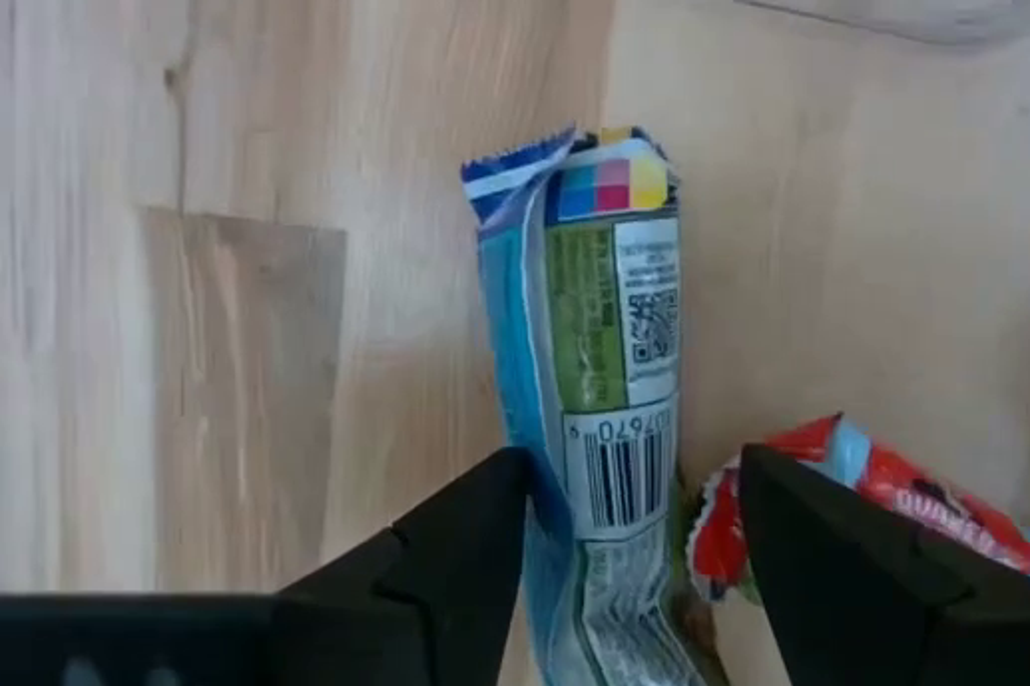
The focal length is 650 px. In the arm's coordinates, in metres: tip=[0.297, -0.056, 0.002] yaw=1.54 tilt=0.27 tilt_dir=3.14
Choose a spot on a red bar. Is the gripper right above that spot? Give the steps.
Red bar: at (949, 513)
Going straight down, the gripper lands at: (638, 478)
Error right in the image ≈ 0.052 m
Error up in the image ≈ -0.005 m
Image right, in the arm's axes = (cos(yaw), sin(yaw)) = (cos(1.54), sin(1.54)) = (0.031, 1.000)
Image up, in the arm's axes = (-sin(yaw), cos(yaw)) = (-1.000, 0.031)
Move = error right × image right + error up × image up = 0.052 × (0.031, 1.000) + (-0.005) × (-1.000, 0.031) = (0.007, 0.052) m
New position = tip + move = (0.297, -0.056) + (0.007, 0.052) = (0.304, -0.004) m
Distance to move = √(0.007² + 0.052²) = 0.052 m
Lined up (within 0.02 m)? 0.052 ≥ 0.02, so no
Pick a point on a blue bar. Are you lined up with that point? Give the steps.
Blue bar: at (604, 399)
Going straight down, the gripper lands at: (638, 478)
Error right in the image ≈ -0.005 m
Error up in the image ≈ 0.015 m
Image right, in the arm's axes = (cos(yaw), sin(yaw)) = (cos(1.54), sin(1.54)) = (0.031, 1.000)
Image up, in the arm's axes = (-sin(yaw), cos(yaw)) = (-1.000, 0.031)
Move = error right × image right + error up × image up = -0.005 × (0.031, 1.000) + 0.015 × (-1.000, 0.031) = (-0.015, -0.005) m
New position = tip + move = (0.297, -0.056) + (-0.015, -0.005) = (0.282, -0.061) m
Distance to move = √((-0.015)² + (-0.005)²) = 0.016 m
Lined up (within 0.02 m)? 0.016 < 0.02, so yes
